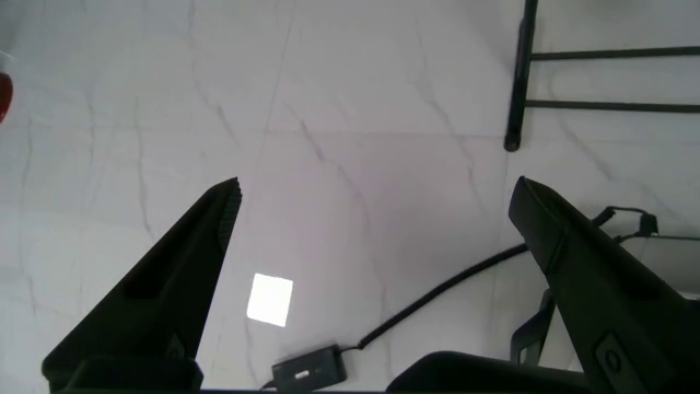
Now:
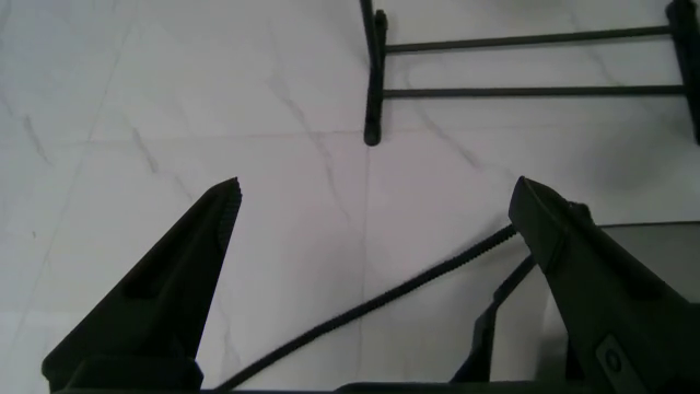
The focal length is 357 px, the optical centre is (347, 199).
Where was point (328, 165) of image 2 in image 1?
[469, 167]
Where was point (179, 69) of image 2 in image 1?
[336, 67]
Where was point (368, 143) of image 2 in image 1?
[507, 149]
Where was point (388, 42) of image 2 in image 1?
[535, 49]
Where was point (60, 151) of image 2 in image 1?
[246, 136]
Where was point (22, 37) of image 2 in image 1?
[206, 34]
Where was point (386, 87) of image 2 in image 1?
[529, 95]
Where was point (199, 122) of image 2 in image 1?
[355, 118]
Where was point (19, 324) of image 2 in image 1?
[233, 266]
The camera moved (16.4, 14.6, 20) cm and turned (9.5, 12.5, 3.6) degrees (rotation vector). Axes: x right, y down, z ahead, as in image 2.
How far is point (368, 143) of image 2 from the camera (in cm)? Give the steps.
Same point in image 1: (507, 149)
Lens distortion: small
Without the rotation = (507, 149) rotated by (-9.5, -12.5, -3.6) degrees = (418, 203)
Shift in y = 203 - 143 = 60 px
Pixels from centre = 203 - 199 = 4 px
Depth = (focal length × move down - pixels from centre × move ahead) / shift = (357 × 14.6 - 4 × 20) / 60 = (5212.2 - 80) / 60 = 5132.2 / 60 = 85.5 cm
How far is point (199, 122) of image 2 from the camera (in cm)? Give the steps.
Same point in image 1: (355, 118)
Lens distortion: small
Without the rotation = (355, 118) rotated by (-9.5, -12.5, -3.6) degrees = (274, 180)
Shift in x = 274 - 199 = 75 px
Pixels from centre = 274 - 347 = -73 px
Depth = (focal length × move right - pixels from centre × move ahead) / shift = (357 × 16.4 - (-73) × 20) / 75 = (5854.8 - (-1460)) / 75 = 7314.8 / 75 = 97.5 cm
